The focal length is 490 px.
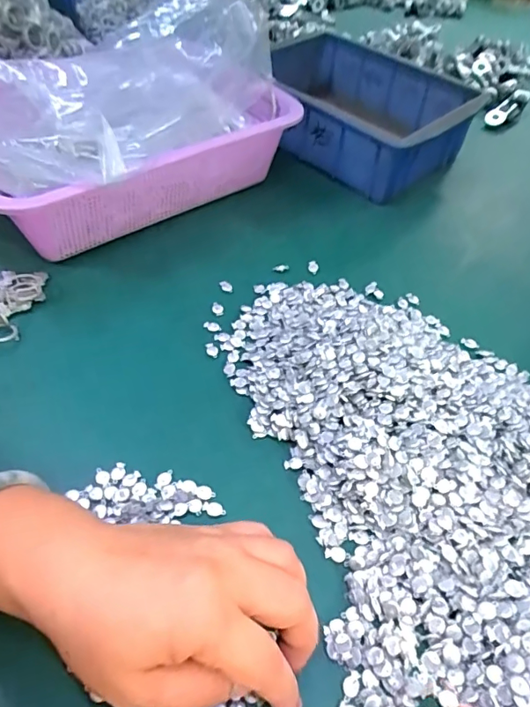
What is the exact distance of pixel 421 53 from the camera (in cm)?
68.0

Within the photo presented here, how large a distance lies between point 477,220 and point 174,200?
30.5 cm

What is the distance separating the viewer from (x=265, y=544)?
0.236 meters

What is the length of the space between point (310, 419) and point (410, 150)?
0.296 meters

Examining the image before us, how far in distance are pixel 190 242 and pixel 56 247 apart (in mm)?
117

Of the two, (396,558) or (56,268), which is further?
(56,268)

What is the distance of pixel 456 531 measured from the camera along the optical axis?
10.88 inches

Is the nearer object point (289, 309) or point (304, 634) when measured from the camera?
point (304, 634)

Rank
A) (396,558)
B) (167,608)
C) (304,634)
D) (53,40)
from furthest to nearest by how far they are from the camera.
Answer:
(53,40) → (396,558) → (304,634) → (167,608)

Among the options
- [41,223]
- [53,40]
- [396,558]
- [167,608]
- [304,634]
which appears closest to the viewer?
[167,608]

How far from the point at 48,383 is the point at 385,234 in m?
0.329

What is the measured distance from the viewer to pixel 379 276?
0.439m

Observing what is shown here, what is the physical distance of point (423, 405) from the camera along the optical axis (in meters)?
0.321

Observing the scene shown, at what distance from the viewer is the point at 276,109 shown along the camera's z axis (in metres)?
0.482

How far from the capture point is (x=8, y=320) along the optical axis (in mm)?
373

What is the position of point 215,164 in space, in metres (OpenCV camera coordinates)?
(-0.044, -0.167, 0.437)

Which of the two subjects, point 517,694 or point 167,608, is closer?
point 167,608

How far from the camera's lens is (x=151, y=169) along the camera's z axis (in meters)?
0.389

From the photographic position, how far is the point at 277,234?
47.9cm

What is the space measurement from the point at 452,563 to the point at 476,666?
0.156 feet

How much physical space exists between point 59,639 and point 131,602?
34mm

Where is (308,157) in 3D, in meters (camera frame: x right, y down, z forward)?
(0.047, -0.213, 0.537)

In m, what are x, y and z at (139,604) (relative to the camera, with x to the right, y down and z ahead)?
(-0.050, 0.100, 0.198)
